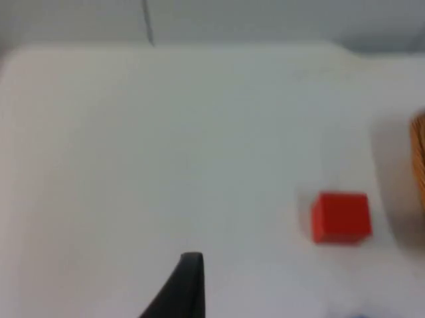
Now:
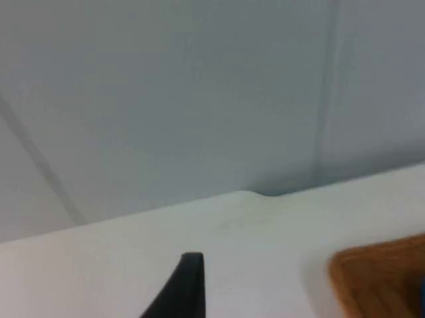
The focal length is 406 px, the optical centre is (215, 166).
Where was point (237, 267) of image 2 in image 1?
[319, 123]
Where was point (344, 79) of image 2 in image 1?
out of view
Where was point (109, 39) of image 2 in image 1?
out of view
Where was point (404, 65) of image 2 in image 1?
out of view
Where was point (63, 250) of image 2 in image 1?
[145, 71]
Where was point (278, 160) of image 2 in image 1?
[387, 23]
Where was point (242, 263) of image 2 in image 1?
[324, 119]
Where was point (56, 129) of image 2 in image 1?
out of view
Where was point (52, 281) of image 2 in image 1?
[133, 96]
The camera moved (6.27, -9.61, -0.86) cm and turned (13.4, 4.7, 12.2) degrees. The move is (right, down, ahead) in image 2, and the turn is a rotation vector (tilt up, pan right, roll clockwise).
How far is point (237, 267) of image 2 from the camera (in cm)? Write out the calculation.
In image 1: (319, 123)
Lens distortion: small
Without the rotation = (319, 123) rotated by (-13.4, -4.7, -12.2) degrees = (283, 200)
Shift in y = 200 - 267 = -67 px
Pixels from centre = 200 - 166 = 34 px
Depth = (focal length * move down - pixels from centre * move ahead) / shift = (406 * (-9.61) - 34 * (-0.86)) / (-67) = (-3901.66 - (-29.24)) / (-67) = -3872.42 / (-67) = 57.8 cm
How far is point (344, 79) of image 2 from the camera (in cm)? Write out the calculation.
In image 1: out of view, so can't triangulate
Depth ≈ 57.0 cm
